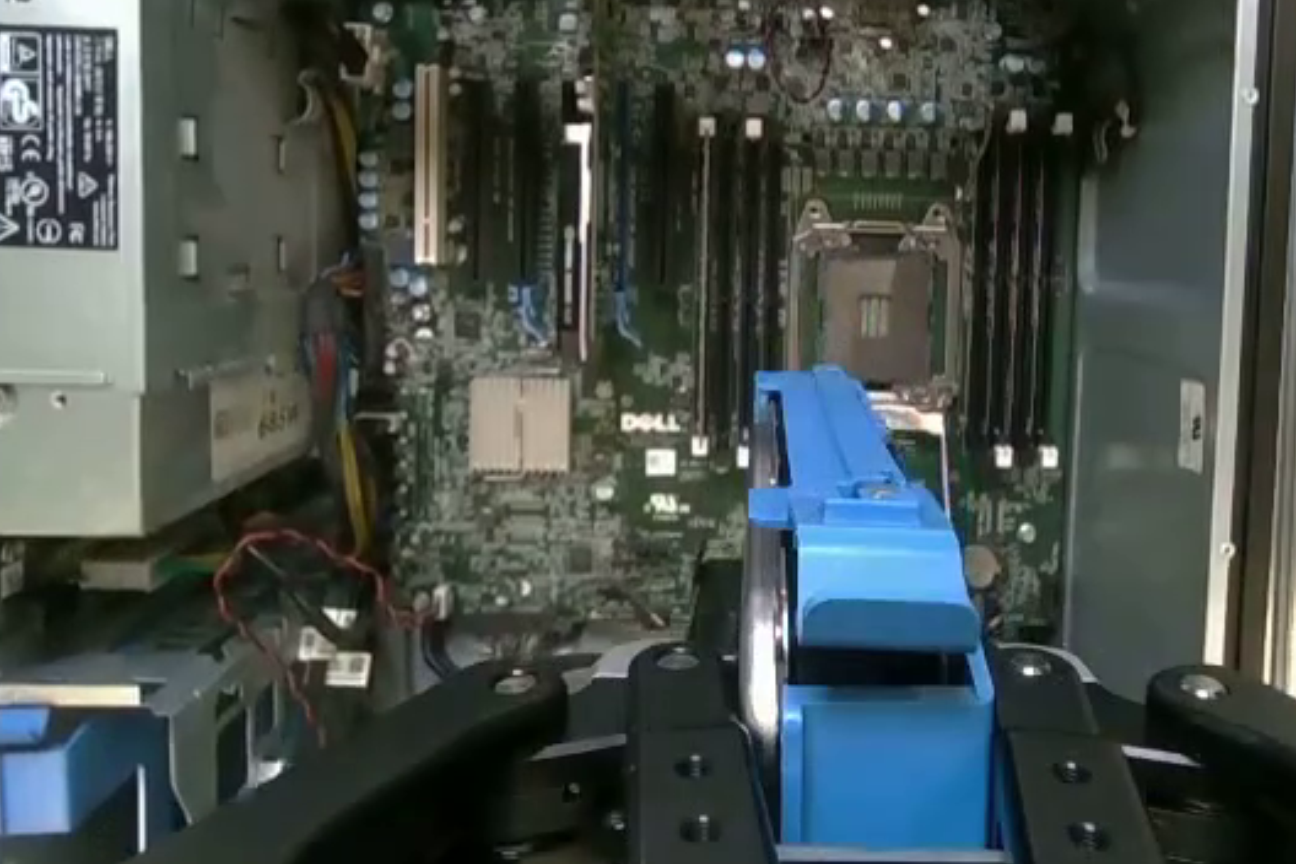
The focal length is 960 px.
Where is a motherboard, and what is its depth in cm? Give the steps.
Position in the image: (636, 200)
Edge pixels: (380, 303), (1067, 289)
Apparent size = sqrt((1067 - 380)^2 + (303 - 289)^2) = 687 px
Physical size ≈ 30.9 cm
Distance = focal length * physical size / apparent size = 960 * 30.9 / 687 = 43.2 cm
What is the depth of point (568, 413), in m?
0.43
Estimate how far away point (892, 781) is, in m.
0.09
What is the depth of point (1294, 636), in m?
0.48
